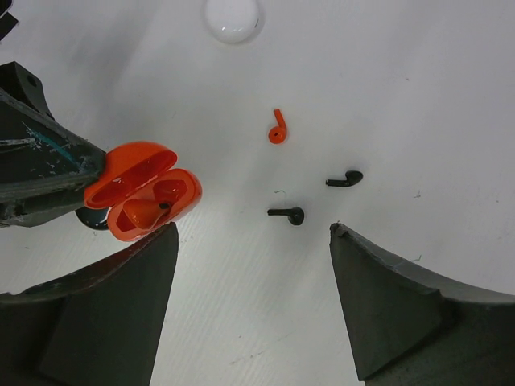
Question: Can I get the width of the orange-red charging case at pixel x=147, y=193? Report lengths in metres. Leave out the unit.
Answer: 0.043

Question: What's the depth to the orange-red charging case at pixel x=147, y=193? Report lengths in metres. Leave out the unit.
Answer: 0.148

